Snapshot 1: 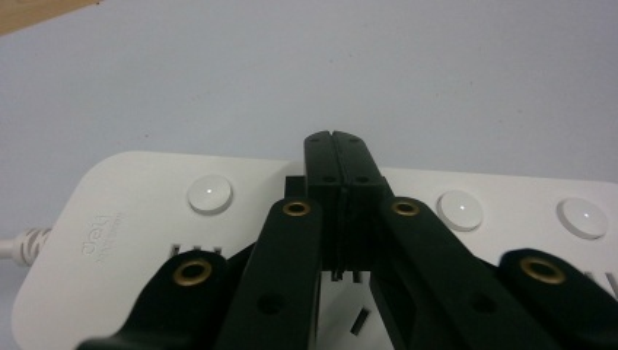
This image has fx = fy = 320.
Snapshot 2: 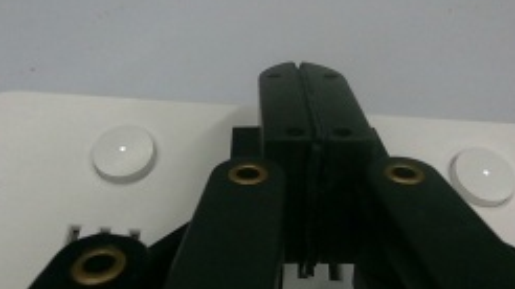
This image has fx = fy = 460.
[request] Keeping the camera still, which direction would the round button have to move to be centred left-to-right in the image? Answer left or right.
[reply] right
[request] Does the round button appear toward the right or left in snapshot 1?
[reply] left
